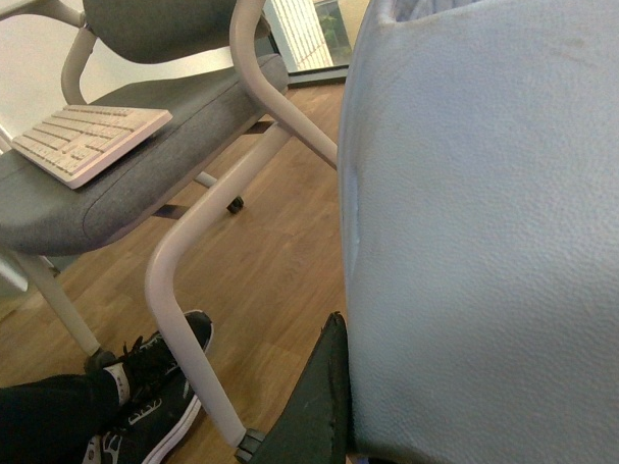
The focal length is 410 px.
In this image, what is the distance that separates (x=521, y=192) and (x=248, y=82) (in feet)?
1.451

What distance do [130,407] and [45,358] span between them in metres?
0.538

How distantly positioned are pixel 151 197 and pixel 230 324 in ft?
1.538

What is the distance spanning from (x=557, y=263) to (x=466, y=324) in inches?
0.60

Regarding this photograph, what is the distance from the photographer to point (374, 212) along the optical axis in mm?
75

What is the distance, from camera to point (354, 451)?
0.235ft

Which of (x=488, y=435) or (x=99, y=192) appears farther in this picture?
(x=99, y=192)

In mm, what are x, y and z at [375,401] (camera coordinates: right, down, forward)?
(11, 29, 69)

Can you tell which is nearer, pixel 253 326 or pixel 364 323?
pixel 364 323

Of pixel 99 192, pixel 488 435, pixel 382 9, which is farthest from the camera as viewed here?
pixel 99 192

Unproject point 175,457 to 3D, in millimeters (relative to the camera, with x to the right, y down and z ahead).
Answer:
(-224, 378, 672)

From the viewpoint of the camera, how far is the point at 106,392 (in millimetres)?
613

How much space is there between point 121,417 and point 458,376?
708mm

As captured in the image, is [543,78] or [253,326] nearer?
[543,78]

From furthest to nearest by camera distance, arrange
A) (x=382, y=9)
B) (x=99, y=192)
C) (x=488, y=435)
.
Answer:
(x=99, y=192), (x=382, y=9), (x=488, y=435)

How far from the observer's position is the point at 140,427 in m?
0.628

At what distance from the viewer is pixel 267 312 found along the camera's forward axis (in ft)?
2.696

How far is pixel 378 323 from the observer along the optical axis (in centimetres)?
7.0

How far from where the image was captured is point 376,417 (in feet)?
0.226

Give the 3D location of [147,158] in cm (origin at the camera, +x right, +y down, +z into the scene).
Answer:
(-17.0, -7.7, 43.0)

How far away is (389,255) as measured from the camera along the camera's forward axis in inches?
2.77

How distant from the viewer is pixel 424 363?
6.2 centimetres

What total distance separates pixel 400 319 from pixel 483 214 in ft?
0.069
